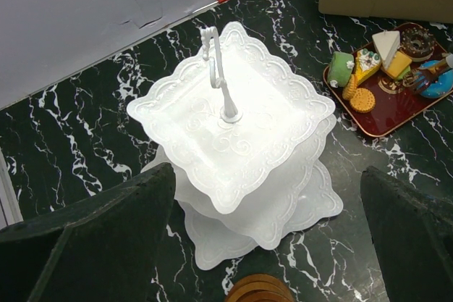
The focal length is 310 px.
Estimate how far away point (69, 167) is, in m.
0.553
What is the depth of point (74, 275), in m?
0.074
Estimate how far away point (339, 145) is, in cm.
56.0
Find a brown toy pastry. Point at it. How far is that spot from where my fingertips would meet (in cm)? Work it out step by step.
Where the fingertips would meet: at (266, 168), depth ≈ 14.9 cm
Brown toy pastry: at (363, 101), depth ≈ 57.3 cm
Forward = object depth - fingertip depth = 57.3 - 14.9 = 42.4 cm
Right of the fingertips ≈ 17.1 cm
Down from the fingertips ≈ -7.3 cm
Total distance = √(forward² + right² + down²) = √(42.4² + 17.1² + (-7.3)²) = 46.3 cm
